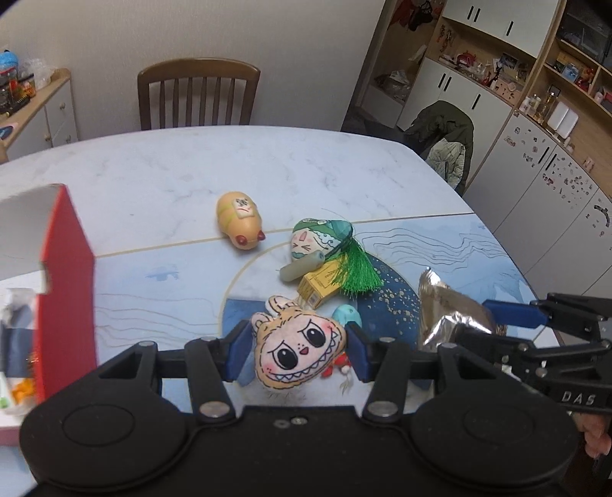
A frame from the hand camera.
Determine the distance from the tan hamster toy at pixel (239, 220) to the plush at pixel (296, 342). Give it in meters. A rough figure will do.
~0.20 meters

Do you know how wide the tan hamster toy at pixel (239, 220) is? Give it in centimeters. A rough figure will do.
~5 centimeters

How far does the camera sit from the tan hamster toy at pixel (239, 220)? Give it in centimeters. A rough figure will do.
~30 centimeters

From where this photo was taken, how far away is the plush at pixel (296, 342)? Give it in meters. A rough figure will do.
~0.13 meters

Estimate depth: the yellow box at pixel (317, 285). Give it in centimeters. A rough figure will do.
~28 centimeters

